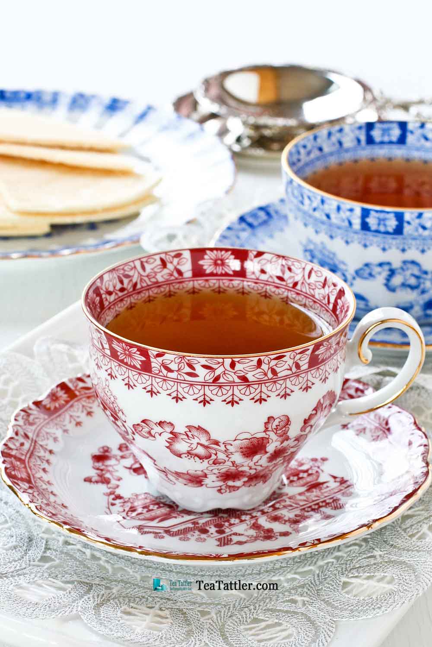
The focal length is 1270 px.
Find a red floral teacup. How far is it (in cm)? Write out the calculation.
Location: (230, 395)
Edge pixels: (96, 393), (422, 349)
Apparent size = sqrt((422 - 96)^2 + (393 - 349)^2) = 329 px
True size: about 10.5 cm
Distance = focal length * true size / apparent size = 1270 * 10.5 / 329 = 40.5 cm
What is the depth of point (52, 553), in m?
0.41
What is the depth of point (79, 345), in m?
0.50
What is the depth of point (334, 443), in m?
0.45
